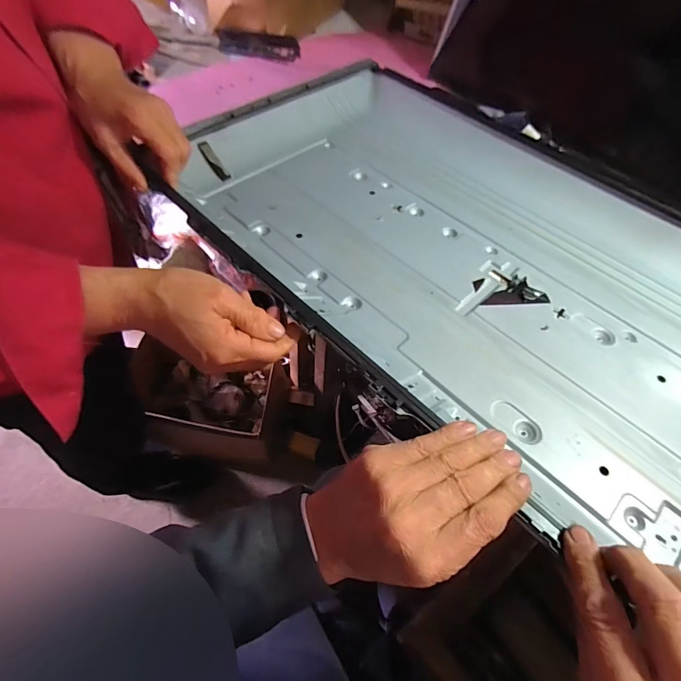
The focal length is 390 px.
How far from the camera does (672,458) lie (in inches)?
12.40

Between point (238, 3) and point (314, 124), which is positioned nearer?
point (314, 124)

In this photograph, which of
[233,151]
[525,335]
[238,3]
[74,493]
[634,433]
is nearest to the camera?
[634,433]

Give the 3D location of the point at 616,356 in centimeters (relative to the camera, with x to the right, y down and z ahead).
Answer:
(25.8, 1.5, 36.9)

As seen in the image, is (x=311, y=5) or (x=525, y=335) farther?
(x=311, y=5)

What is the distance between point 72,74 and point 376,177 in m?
0.339

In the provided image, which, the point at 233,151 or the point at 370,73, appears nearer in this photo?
the point at 233,151

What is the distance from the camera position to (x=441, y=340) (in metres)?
0.371

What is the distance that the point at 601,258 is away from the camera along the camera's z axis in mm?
432

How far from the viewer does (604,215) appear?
454mm

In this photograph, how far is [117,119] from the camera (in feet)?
1.252

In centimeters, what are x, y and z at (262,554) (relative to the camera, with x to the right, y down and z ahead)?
(-5.2, 14.3, 26.4)

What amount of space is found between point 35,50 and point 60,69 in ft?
0.109

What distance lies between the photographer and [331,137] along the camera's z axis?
563mm

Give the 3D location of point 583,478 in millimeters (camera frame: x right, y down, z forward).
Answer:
(186, 106, 302)

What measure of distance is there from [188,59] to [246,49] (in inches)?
4.34

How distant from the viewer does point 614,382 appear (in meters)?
0.351

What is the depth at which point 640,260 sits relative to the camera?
1.393 ft

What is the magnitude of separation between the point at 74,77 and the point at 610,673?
0.596 m

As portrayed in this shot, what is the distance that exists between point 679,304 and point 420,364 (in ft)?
0.959

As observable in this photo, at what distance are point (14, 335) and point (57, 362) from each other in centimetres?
3.0

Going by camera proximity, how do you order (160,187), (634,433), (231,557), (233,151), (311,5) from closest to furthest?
(231,557) → (634,433) → (160,187) → (233,151) → (311,5)

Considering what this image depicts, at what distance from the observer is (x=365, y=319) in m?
0.381
